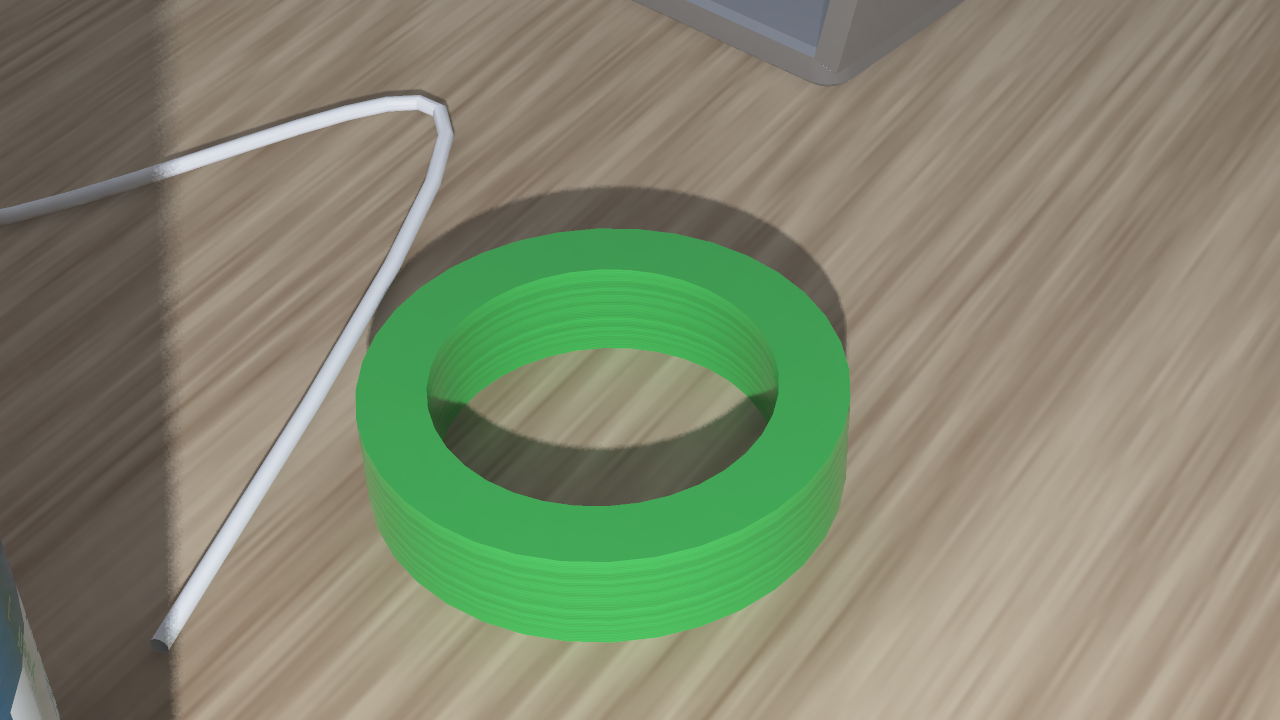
Prompt: Estimate how far from the lens the roll of tape is. (in cm)
Response: 40.1 cm

Prompt: What would you say the width of the roll of tape is? (in cm)
Response: 10.2 cm

